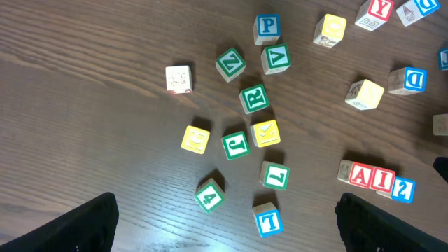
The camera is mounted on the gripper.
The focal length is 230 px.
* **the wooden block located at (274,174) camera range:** 29.1 centimetres
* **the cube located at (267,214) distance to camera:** 28.9 centimetres
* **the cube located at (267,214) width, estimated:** 3.1 centimetres
